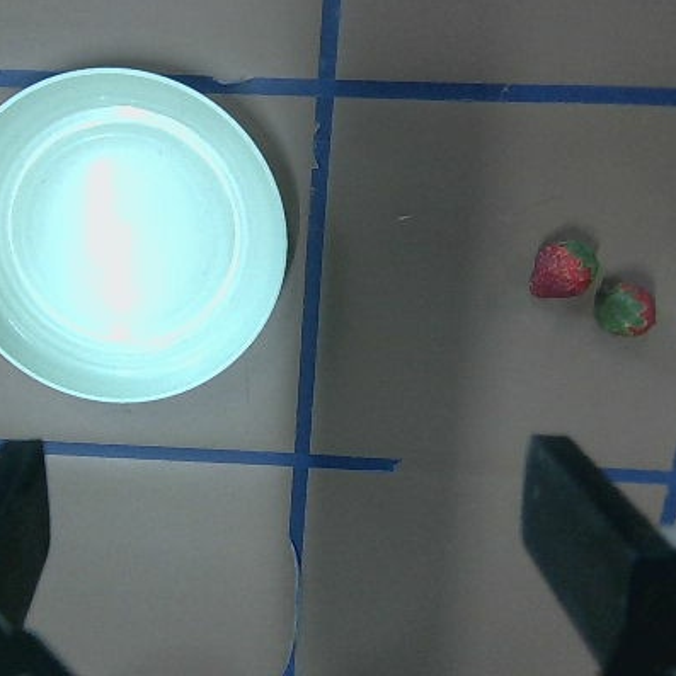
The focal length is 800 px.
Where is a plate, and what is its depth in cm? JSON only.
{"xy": [116, 237], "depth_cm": 47.4}
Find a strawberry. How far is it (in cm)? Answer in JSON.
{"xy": [566, 266], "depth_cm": 44.2}
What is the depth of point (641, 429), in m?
0.50
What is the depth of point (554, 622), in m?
0.54
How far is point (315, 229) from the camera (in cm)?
47.2
